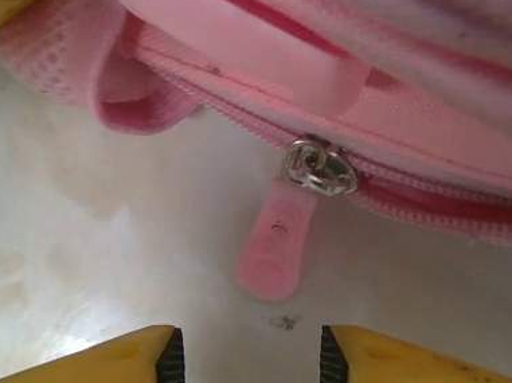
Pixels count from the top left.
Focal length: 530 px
Ignore everything else; how wide is the silver metal slider at pixel (320, 165)?
Answer: 1.4 centimeters
Please report the distance between the lens and the silver metal slider at pixel (320, 165).
Answer: 9.6 centimeters
